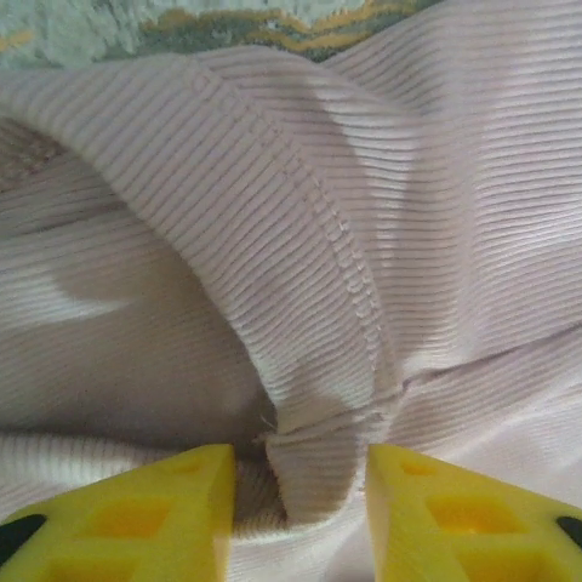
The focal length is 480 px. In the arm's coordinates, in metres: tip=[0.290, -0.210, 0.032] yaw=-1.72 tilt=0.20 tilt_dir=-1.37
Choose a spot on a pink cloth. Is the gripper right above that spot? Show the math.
Pink cloth: pixel (318, 467)
Going straight down, the gripper lands at: (300, 470)
Gap right in the picture ≈ 0.004 m
Gap up in the picture ≈ 0.001 m
Picture right, in the arm's axes = (cos(yaw), sin(yaw)) = (cos(-1.72), sin(-1.72)) = (-0.149, -0.989)
Picture up, in the arm's axes = (-sin(yaw), cos(yaw)) = (0.989, -0.149)
Move = gap right × picture right + gap up × picture up = 0.004 × (-0.149, -0.989) + 0.001 × (0.989, -0.149) = (0.000, -0.004) m
New position = tip + move = (0.290, -0.210) + (0.000, -0.004) = (0.290, -0.214) m
Distance to move = √(0.000² + (-0.004)²) = 0.004 m
Lined up (within 0.02 m)? 0.004 < 0.02, so yes
